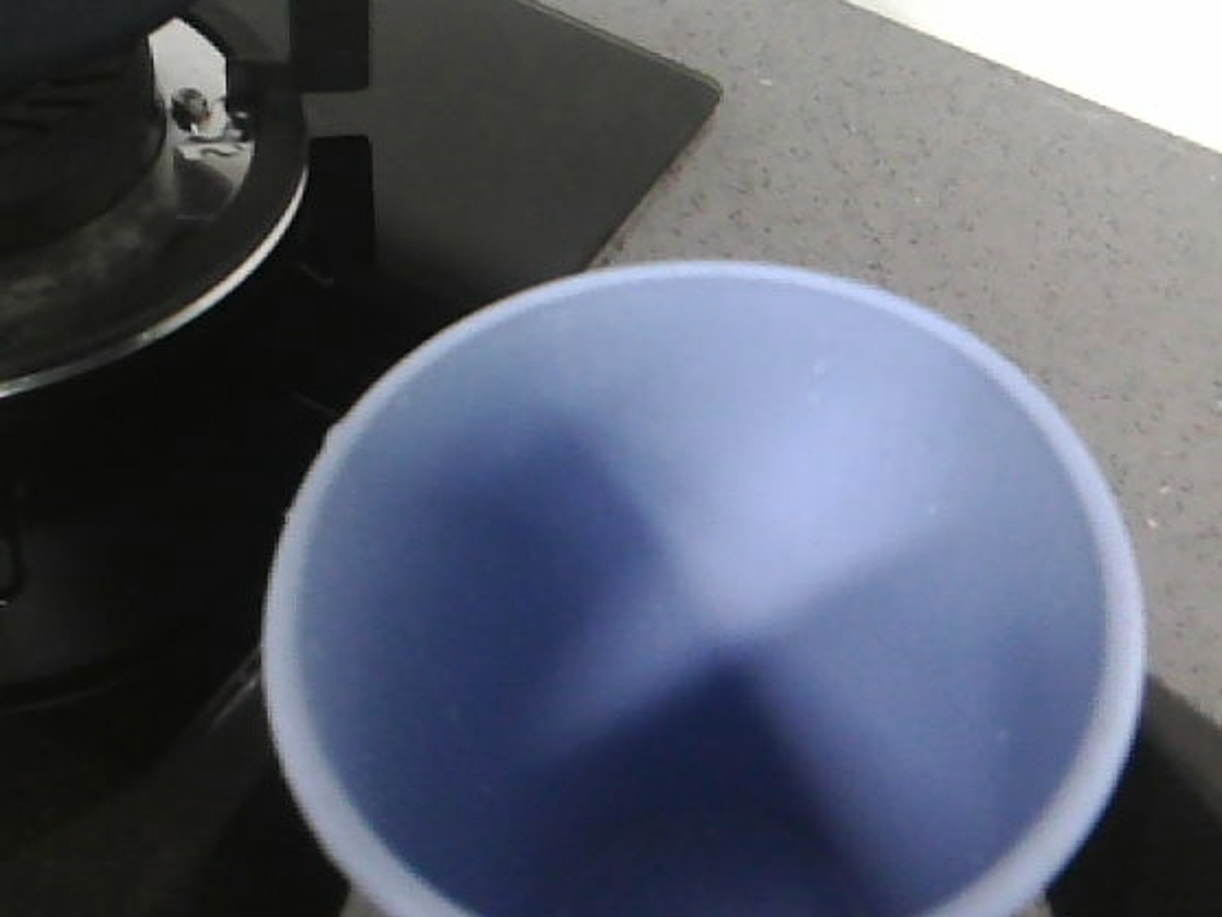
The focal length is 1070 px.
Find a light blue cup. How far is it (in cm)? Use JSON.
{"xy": [705, 632], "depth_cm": 14.8}
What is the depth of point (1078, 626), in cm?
10.2
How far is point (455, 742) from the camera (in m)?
0.12
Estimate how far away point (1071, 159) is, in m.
0.39
